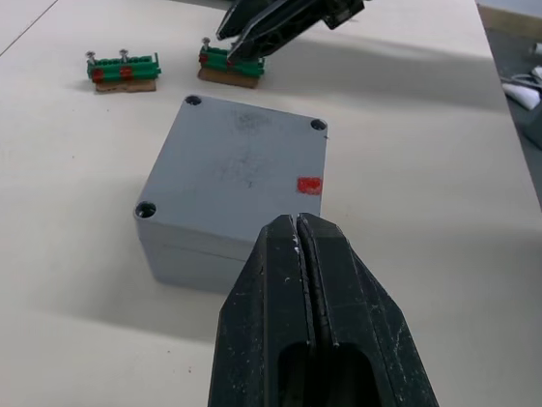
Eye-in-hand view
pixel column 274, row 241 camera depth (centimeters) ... 7.4
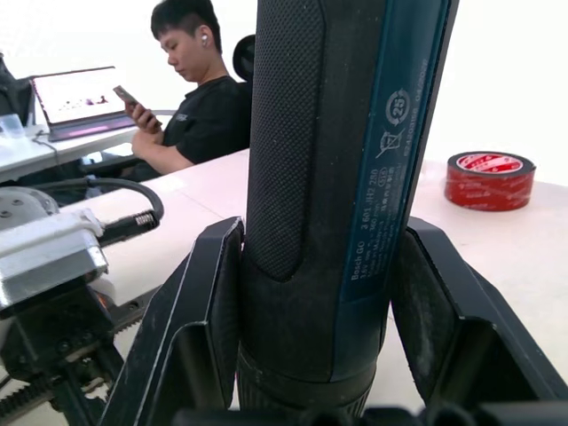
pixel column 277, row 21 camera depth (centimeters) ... 6.1
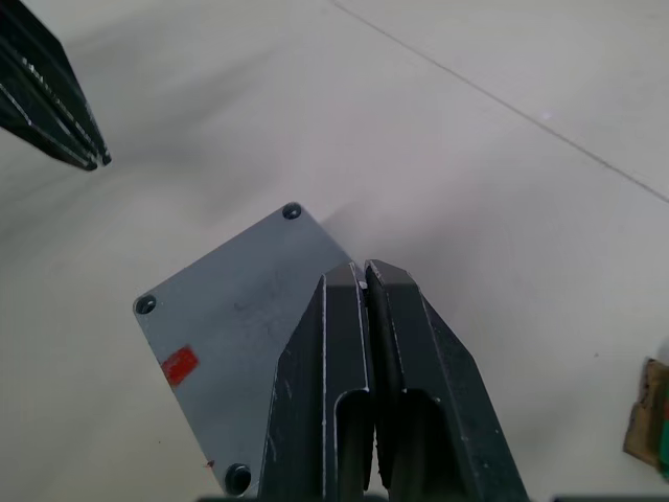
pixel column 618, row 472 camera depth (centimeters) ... 14.5
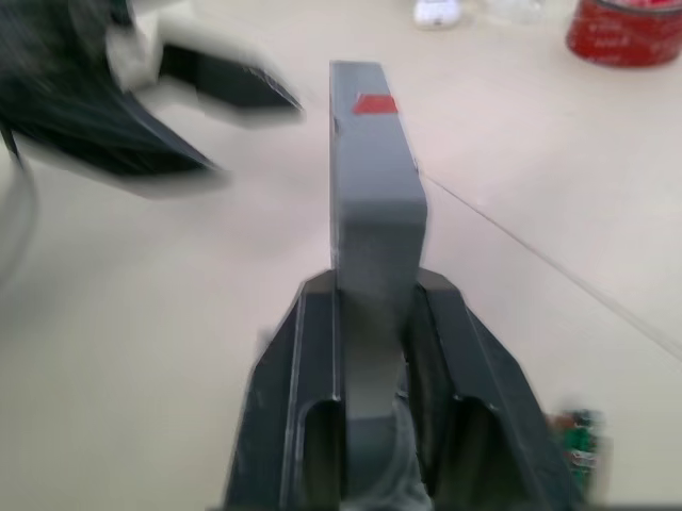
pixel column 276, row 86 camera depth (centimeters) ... 19.3
